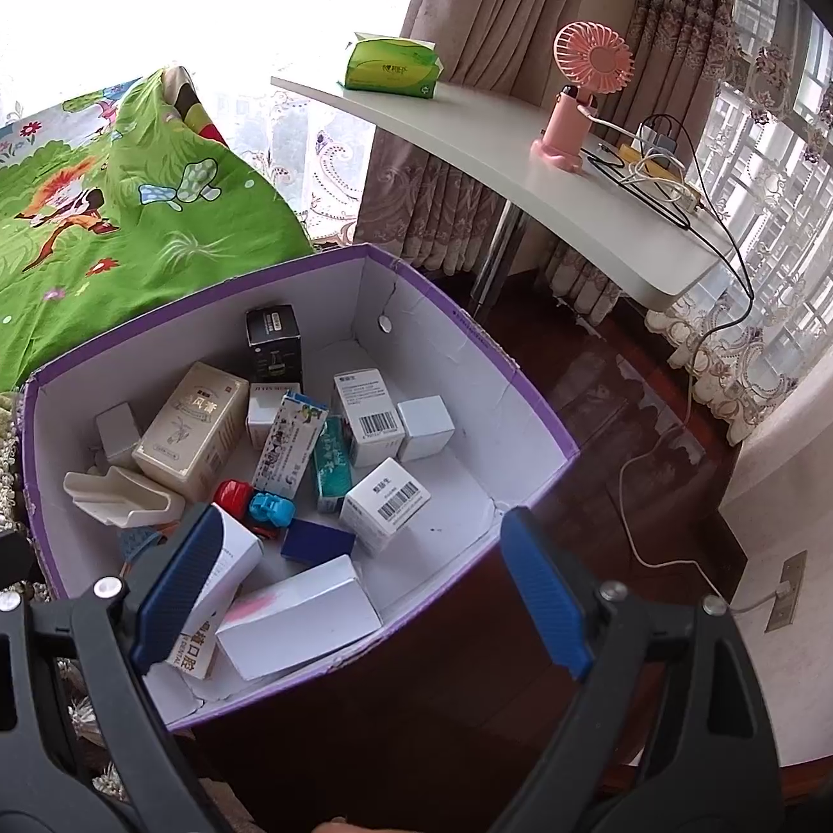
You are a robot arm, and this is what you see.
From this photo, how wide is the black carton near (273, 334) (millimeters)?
38 millimeters
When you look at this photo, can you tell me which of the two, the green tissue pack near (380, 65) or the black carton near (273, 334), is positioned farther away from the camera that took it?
the green tissue pack
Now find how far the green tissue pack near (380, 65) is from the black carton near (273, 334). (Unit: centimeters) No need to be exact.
43 centimeters
